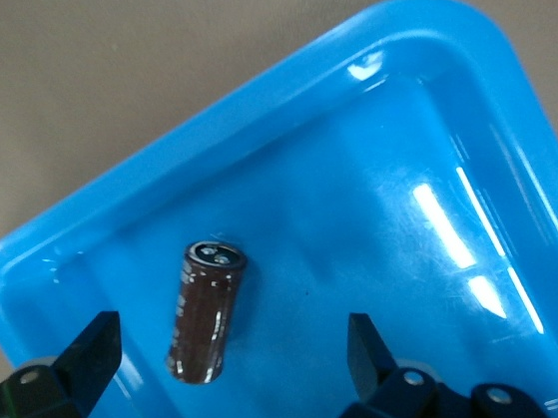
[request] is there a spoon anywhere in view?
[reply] no, there's no spoon in view.
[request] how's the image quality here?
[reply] a bit soft, with bright glare
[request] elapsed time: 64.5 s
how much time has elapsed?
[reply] 64.5 seconds have elapsed.
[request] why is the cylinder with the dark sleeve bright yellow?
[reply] it isn't yellow, the cylinder is dark brown.
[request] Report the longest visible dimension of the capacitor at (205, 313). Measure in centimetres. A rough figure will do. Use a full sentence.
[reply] Measured along its longest side, the capacitor at (205, 313) is about 7 cm.
